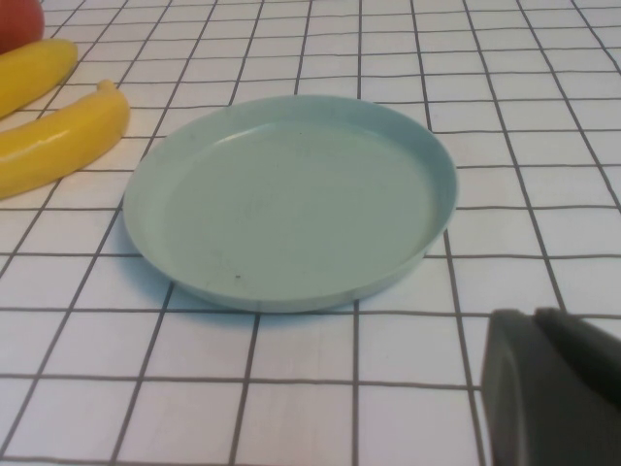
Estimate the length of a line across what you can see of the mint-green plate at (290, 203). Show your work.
Real span ≈ 19.6 cm
Opposite edges: (123, 218), (457, 190)
Span in the image = sqrt((457 - 123)^2 + (218 - 190)^2) = 335 px
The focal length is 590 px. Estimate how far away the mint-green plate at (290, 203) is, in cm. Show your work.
Distance from the camera = focal length * real span / span in the image = 590 * 19.6 / 335 = 34.5 cm
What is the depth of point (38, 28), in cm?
52.2
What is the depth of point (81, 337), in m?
0.306
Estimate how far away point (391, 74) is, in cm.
49.5
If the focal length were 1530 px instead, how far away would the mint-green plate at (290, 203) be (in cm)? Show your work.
Distance from the camera = focal length * real span / span in the image = 1530 * 19.6 / 335 = 89.5 cm
